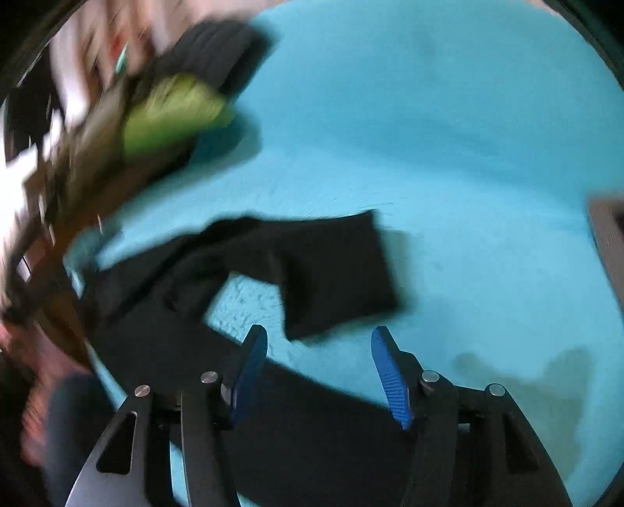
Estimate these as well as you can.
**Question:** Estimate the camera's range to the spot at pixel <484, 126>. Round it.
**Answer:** Along the camera's viewing axis, the spot at pixel <484, 126> is 31 centimetres out.

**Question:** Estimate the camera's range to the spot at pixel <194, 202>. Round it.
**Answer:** Along the camera's viewing axis, the spot at pixel <194, 202> is 37 centimetres out.

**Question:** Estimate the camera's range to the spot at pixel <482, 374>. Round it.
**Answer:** Along the camera's viewing axis, the spot at pixel <482, 374> is 14 centimetres out.

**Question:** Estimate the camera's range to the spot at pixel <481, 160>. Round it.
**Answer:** Along the camera's viewing axis, the spot at pixel <481, 160> is 35 centimetres out.

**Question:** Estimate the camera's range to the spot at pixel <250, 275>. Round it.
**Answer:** Along the camera's viewing axis, the spot at pixel <250, 275> is 23 centimetres out.

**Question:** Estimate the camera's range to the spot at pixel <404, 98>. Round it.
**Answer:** Along the camera's viewing axis, the spot at pixel <404, 98> is 36 centimetres out.

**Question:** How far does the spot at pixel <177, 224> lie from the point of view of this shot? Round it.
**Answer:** The estimated depth of the spot at pixel <177, 224> from the camera is 32 centimetres.

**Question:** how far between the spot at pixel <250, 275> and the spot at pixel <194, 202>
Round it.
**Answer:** From the spot at pixel <250, 275> to the spot at pixel <194, 202> it is 24 centimetres.

